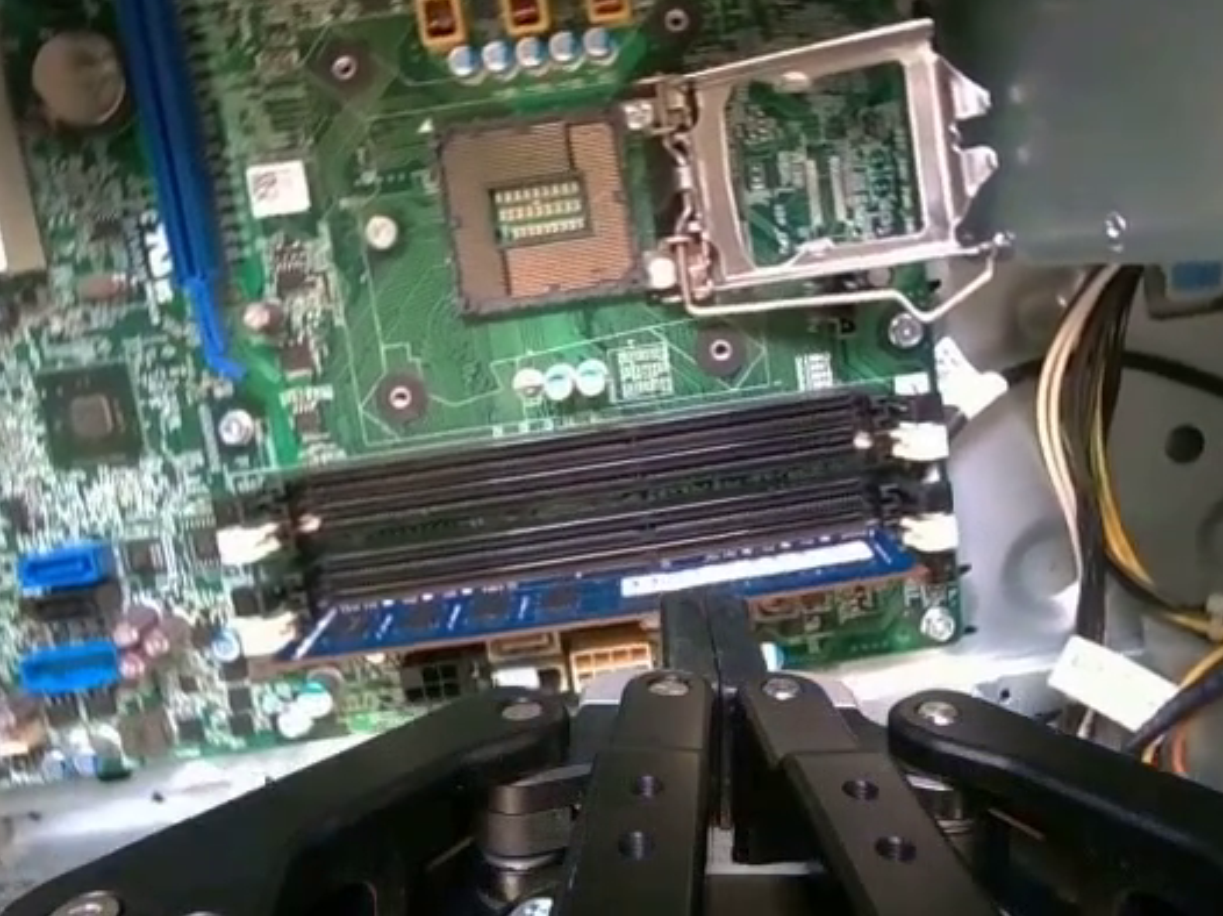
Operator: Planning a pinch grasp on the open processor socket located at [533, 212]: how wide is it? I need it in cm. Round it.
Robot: 4 centimeters
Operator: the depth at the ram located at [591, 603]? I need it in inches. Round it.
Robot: 8 inches
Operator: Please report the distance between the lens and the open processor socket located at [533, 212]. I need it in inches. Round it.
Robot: 8 inches
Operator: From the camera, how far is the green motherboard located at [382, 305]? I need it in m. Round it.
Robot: 0.21 meters
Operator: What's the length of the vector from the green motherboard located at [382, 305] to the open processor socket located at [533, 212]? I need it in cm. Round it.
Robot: 4 centimeters
